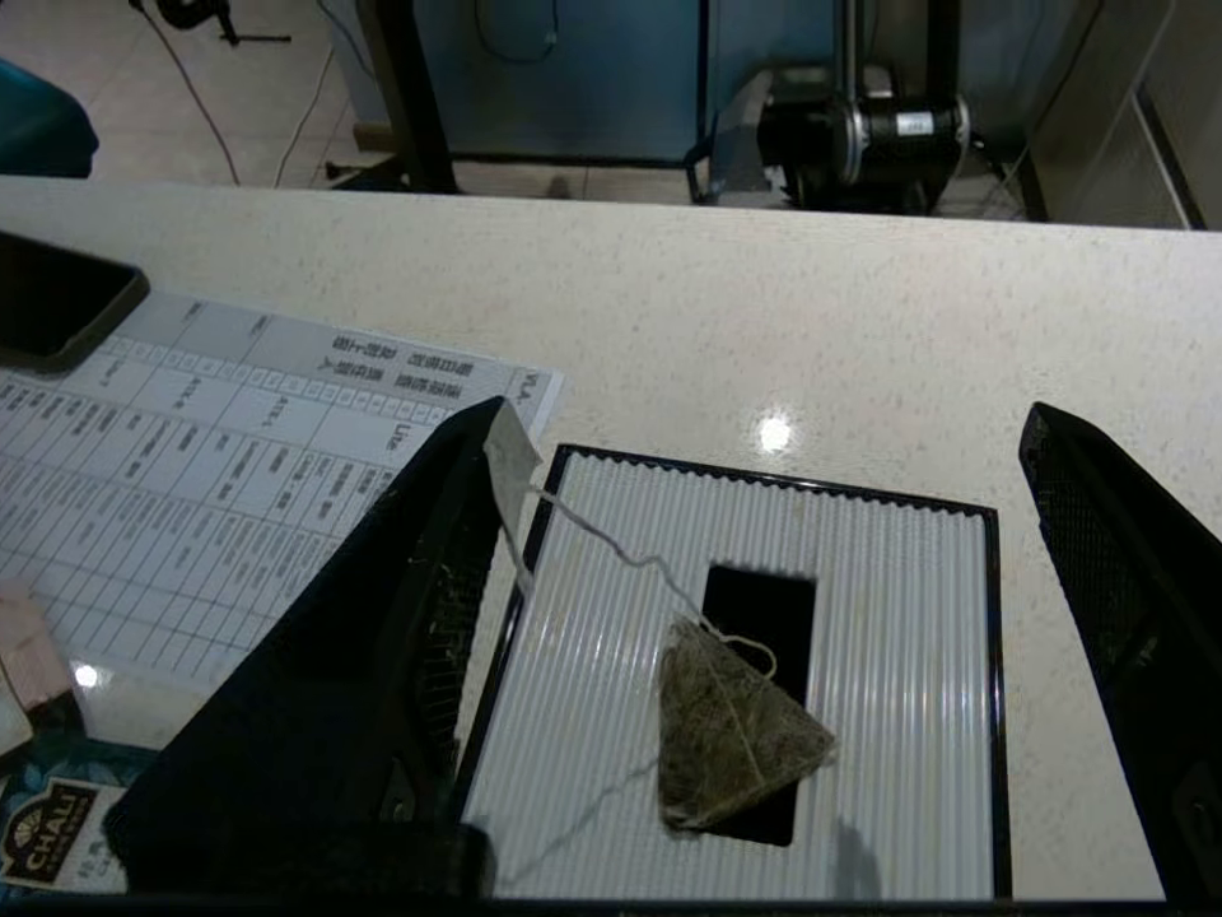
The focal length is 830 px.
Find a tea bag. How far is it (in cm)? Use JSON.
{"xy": [736, 731], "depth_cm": 20.5}
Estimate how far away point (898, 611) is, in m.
0.230
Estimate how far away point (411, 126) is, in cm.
153.6
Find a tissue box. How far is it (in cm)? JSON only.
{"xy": [903, 713], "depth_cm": 21.5}
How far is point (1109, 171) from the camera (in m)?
1.401
